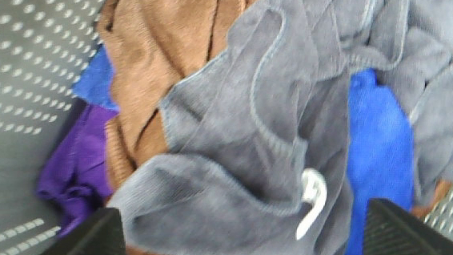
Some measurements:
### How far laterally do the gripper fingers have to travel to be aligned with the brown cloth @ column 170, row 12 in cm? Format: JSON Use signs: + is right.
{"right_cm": -4.1}

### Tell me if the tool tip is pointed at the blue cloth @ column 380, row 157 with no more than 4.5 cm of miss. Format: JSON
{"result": false}

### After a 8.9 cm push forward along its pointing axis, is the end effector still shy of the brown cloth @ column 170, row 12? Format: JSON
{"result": true}

